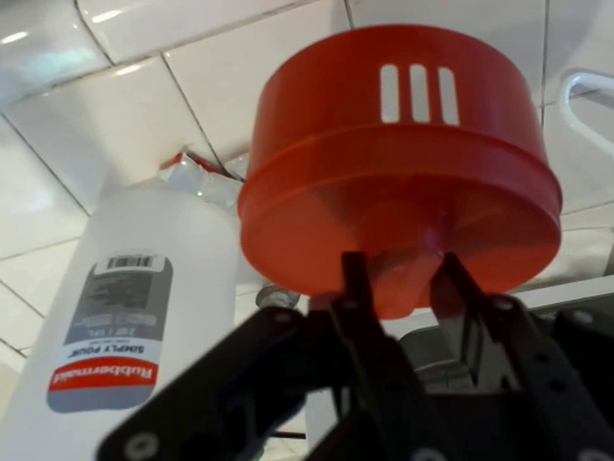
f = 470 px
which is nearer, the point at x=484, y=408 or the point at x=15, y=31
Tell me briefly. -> The point at x=484, y=408, it seems.
